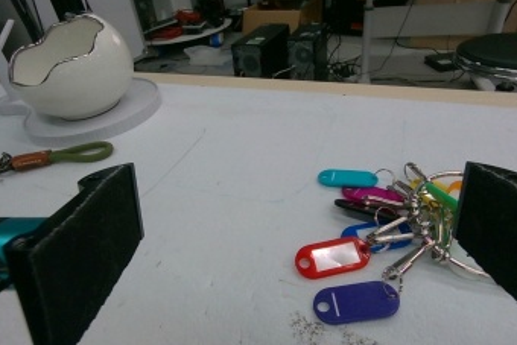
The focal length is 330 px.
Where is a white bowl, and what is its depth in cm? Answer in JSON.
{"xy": [72, 69], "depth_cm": 33.5}
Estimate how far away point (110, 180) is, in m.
0.07
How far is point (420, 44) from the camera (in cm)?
216.1
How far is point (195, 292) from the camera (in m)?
0.20
